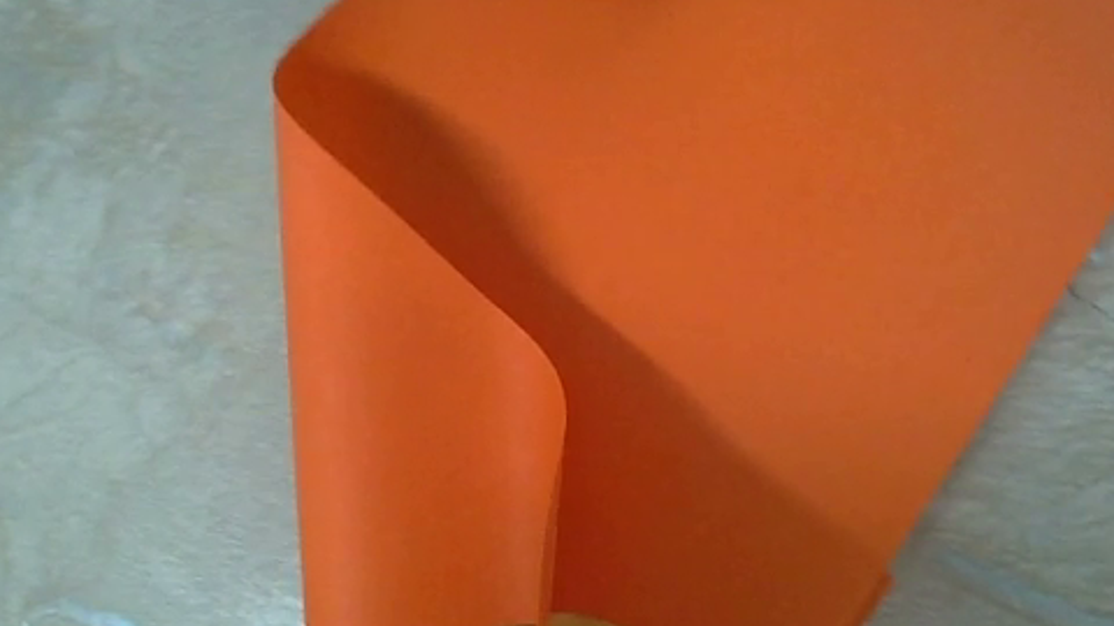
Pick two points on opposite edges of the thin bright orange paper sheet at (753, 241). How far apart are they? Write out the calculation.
Actual size ≈ 9.3 cm
Edge pixels: (284, 241), (1094, 241)
Size in pixels = 1094 − 284 = 810 px
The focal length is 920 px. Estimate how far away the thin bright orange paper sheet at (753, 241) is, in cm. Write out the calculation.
Distance from the camera = focal length × actual size ÷ size in pixels = 920 × 9.3 ÷ 810 = 10.6 cm
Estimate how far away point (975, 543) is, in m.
0.095
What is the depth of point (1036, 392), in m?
0.095
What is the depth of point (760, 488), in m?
0.101
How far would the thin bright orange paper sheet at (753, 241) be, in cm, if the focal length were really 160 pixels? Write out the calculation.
Distance from the camera = focal length × actual size ÷ size in pixels = 160 × 9.3 ÷ 810 = 1.8 cm
